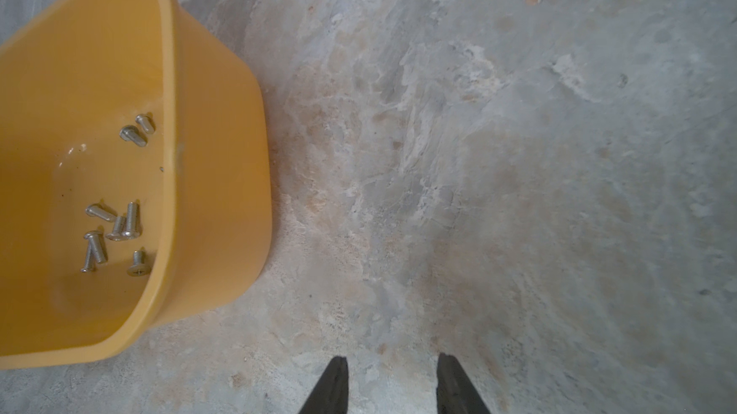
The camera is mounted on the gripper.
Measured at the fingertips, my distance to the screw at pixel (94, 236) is 10 in.
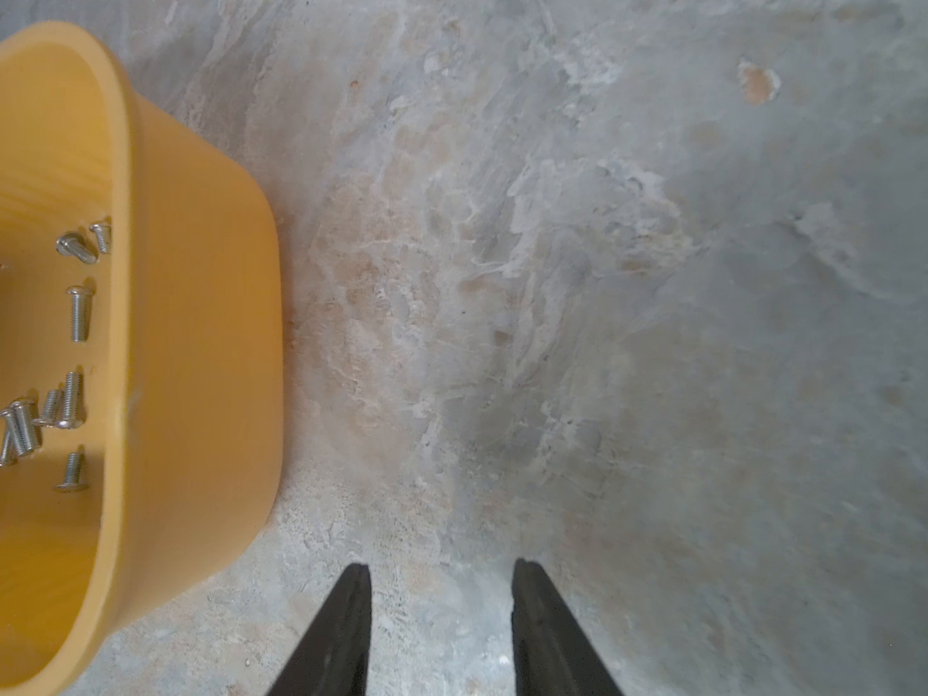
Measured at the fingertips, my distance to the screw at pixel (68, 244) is 9 in.
